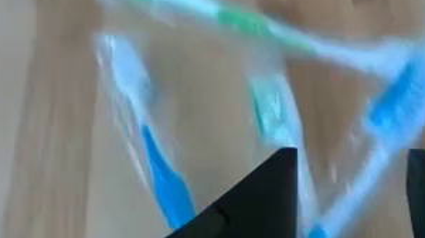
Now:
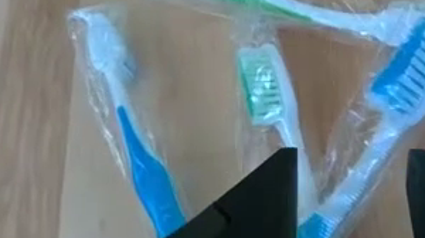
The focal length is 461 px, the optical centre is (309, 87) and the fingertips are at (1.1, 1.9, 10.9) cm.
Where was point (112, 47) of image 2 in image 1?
[135, 71]
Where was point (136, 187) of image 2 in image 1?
[158, 198]
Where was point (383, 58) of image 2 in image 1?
[378, 90]
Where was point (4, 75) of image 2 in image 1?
[32, 92]
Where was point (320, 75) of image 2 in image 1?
[323, 102]
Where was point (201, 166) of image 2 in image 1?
[217, 180]
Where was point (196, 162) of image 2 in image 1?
[212, 176]
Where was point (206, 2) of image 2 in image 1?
[221, 32]
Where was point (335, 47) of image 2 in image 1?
[336, 77]
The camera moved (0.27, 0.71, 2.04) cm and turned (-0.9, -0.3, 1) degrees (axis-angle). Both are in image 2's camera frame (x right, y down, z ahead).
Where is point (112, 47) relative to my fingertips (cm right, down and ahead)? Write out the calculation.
Same point in image 1: (135, 71)
Lens distortion: small
Without the rotation = (135, 71) rotated by (0.9, 0.3, -1) degrees = (137, 67)
Shift in x = 137 - 112 = 25 px
Pixels from centre = 137 - 309 = -172 px
Depth = (focal length · move right - pixels from centre · move ahead) / shift = (461 · 0.27 - (-172) · 2.04) / 25 = (124.47 - (-350.88)) / 25 = 475.35 / 25 = 19.0 cm
Right of the camera = (x - centre x) · depth / focal length = (112 - 309) · 19.0 / 461 = -8.1 cm
Down from the camera = (y - centre y) · depth / focal length = (47 - 87) · 19.0 / 461 = -1.6 cm
From the fingertips = (right, down, depth) - fingertips = (-8.1, -1.6, 19.0) - (1.1, 1.9, 10.9) = (-9.2, -3.5, 8.1) cm
Between the fingers? no
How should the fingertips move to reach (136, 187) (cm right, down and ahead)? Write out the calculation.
Same point in image 1: (158, 198)
Lens distortion: small
Without the rotation = (158, 198) rotated by (0.9, 0.3, -1) degrees = (163, 193)
Shift in x = 163 - 136 = 27 px
Pixels from centre = 163 - 309 = -146 px
Depth = (focal length · move right - pixels from centre · move ahead) / shift = (461 · 0.27 - (-146) · 2.04) / 27 = (124.47 - (-297.84)) / 27 = 422.31 / 27 = 15.6 cm
Right of the camera = (x - centre x) · depth / focal length = (136 - 309) · 15.6 / 461 = -5.9 cm
Down from the camera = (y - centre y) · depth / focal length = (187 - 87) · 15.6 / 461 = 3.4 cm
From the fingertips = (right, down, depth) - fingertips = (-5.9, 3.4, 15.6) - (1.1, 1.9, 10.9) = (-7.0, 1.5, 4.7) cm
Between the fingers? no
